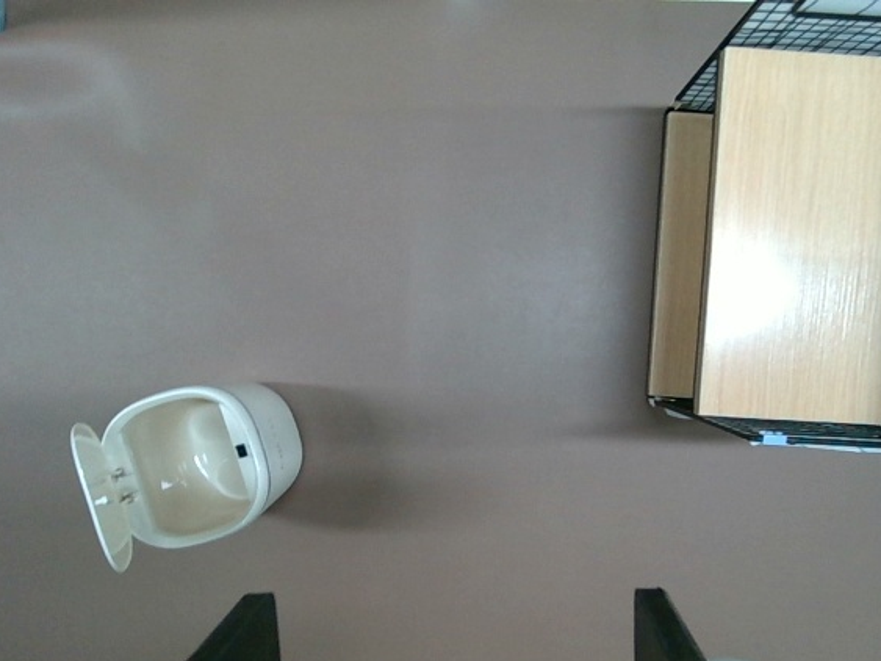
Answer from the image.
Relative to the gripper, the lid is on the left.
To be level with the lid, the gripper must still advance 252 mm.
